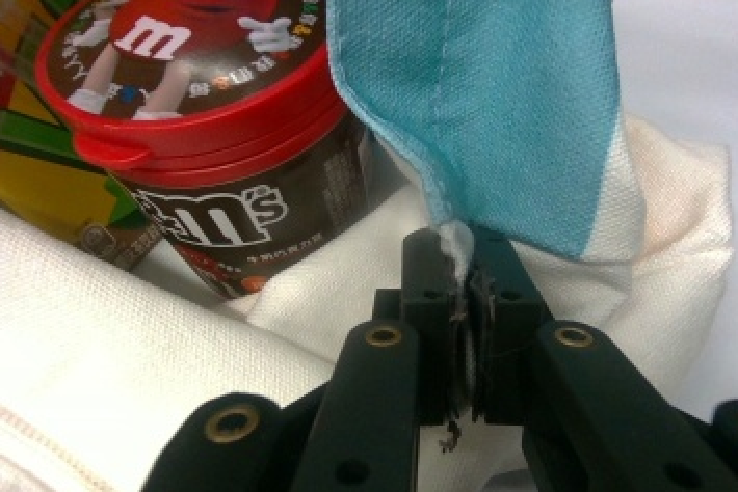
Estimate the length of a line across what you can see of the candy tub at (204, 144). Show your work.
Physical size ≈ 5.2 cm
Edge pixels: (118, 184), (323, 35)
Size in the image = √((323 − 118)² + (184 − 35)²) = 253 px
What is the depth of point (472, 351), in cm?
7.6
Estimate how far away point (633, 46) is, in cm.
21.3
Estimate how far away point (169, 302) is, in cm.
10.8
